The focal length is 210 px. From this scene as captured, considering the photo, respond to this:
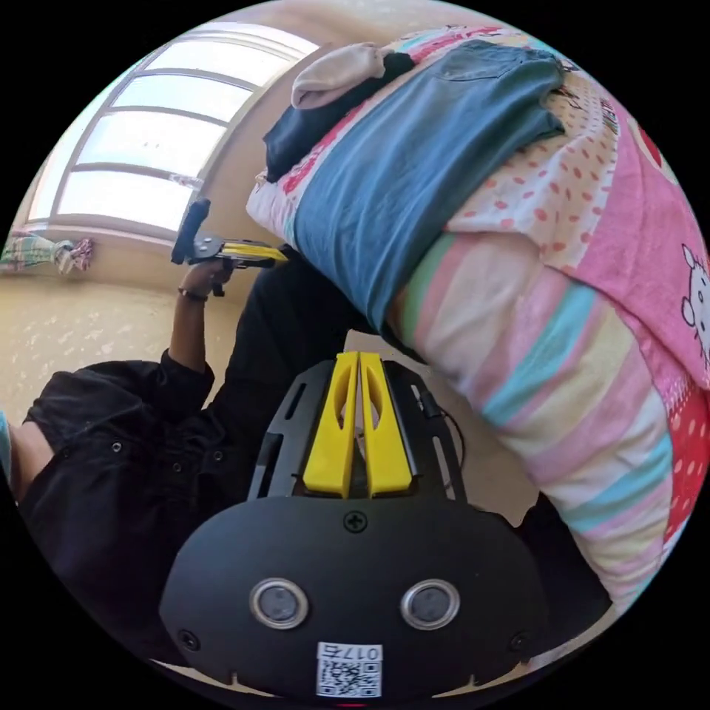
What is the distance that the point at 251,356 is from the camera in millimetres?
401

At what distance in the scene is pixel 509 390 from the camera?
4.37 inches

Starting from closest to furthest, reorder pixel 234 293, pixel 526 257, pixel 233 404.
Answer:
1. pixel 526 257
2. pixel 233 404
3. pixel 234 293

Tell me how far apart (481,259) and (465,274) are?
0.61 inches

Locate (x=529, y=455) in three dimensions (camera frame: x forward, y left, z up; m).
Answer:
(0.107, -0.123, -0.065)

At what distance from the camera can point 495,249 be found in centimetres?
10.5

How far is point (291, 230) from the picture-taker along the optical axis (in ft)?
1.15

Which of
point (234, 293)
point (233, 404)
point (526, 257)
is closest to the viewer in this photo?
point (526, 257)

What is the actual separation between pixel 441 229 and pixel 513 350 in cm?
10.3

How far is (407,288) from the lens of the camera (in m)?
0.16

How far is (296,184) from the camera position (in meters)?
0.33

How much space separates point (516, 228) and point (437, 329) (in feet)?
0.30

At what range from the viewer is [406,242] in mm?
142

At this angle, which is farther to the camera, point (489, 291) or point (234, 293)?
point (234, 293)

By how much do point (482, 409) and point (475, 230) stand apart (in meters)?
0.13

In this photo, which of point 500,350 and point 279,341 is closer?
point 500,350

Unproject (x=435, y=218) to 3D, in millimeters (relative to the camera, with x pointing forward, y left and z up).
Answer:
(126, -61, 109)

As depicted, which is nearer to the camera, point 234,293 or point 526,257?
point 526,257

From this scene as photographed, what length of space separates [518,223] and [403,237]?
0.09m

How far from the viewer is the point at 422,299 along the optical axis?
0.15 m

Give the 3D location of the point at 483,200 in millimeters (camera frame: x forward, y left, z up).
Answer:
(102, -91, 116)

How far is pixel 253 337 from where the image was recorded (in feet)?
1.32

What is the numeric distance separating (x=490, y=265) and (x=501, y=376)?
2.85 inches
